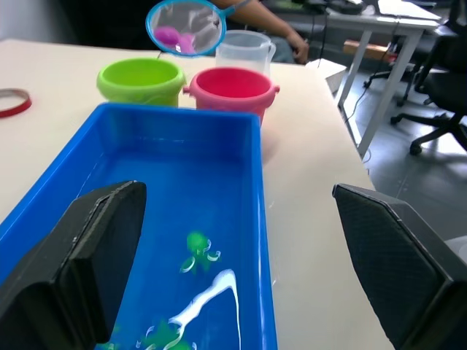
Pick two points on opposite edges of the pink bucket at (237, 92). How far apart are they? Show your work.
Physical size ~ 11.0 cm
Edges: (191, 82), (273, 100)
Size in pixels = sqrt((273 - 191)**2 + (100 - 82)**2) = 84 px
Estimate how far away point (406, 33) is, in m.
1.033
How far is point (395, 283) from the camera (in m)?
0.067
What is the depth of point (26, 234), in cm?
22.0
